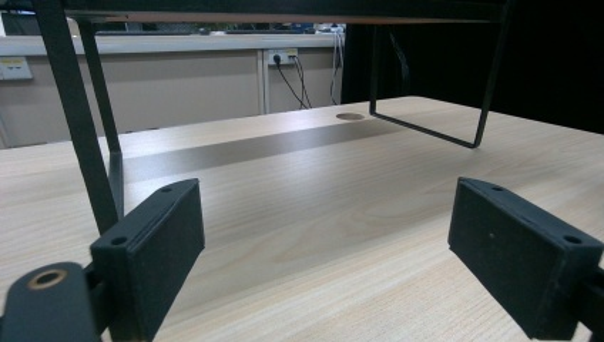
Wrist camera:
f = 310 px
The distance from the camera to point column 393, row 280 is 197 millimeters.
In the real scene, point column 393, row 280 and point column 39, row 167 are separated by 401 millimeters, point to point.
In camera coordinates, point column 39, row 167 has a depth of 354 millimeters.
